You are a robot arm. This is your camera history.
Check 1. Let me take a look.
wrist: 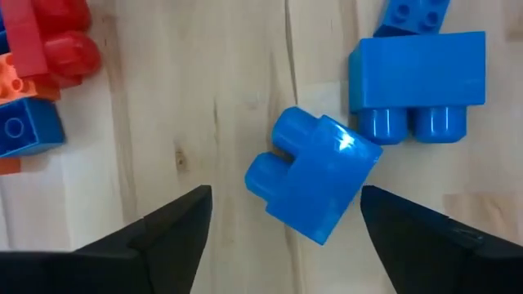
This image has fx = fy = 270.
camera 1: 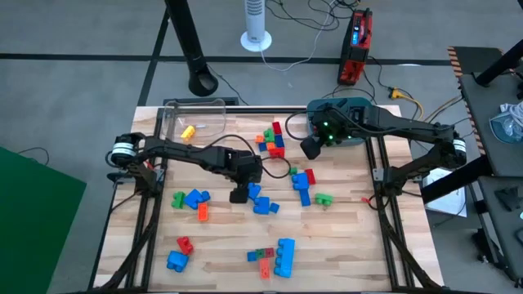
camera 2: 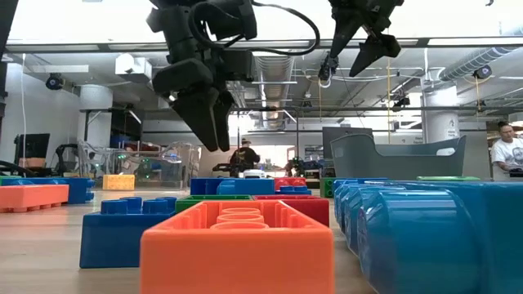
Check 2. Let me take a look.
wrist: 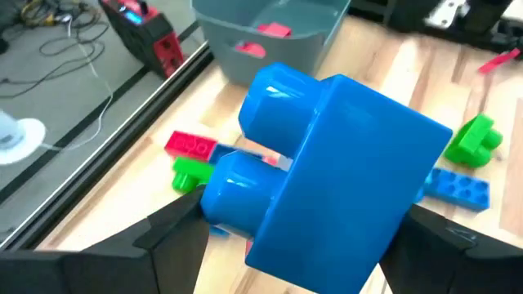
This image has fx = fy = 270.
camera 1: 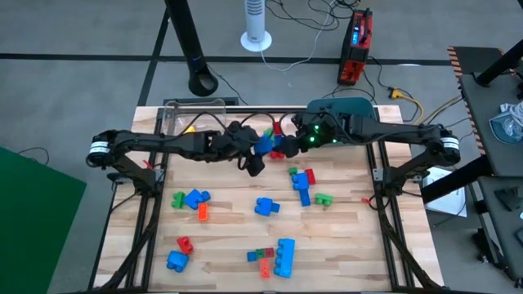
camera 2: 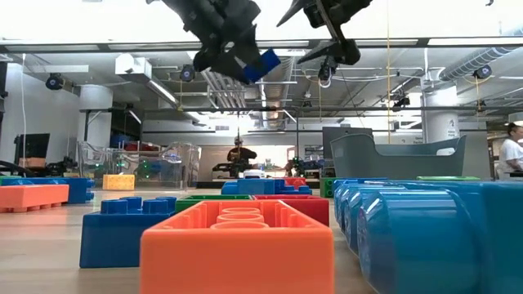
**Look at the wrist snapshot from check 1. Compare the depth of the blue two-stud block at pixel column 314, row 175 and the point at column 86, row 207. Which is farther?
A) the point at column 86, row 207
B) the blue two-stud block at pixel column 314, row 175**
A

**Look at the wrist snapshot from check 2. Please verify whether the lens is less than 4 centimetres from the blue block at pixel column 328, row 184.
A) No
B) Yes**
A

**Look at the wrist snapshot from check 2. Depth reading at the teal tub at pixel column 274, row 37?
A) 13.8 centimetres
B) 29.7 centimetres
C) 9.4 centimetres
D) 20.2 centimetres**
B

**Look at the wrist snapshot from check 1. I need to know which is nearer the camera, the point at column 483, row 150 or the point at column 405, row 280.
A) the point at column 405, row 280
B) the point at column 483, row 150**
A

